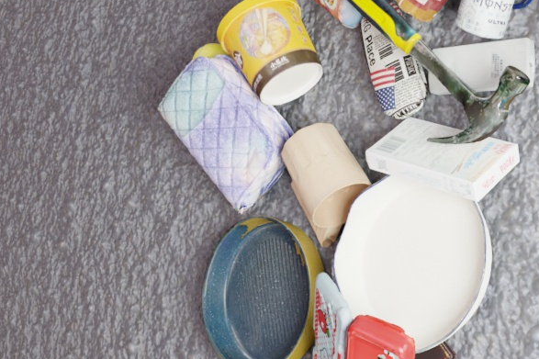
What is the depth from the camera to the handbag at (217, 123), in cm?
114.5
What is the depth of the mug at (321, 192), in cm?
105.5
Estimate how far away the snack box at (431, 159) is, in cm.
94.6
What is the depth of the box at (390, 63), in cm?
104.5
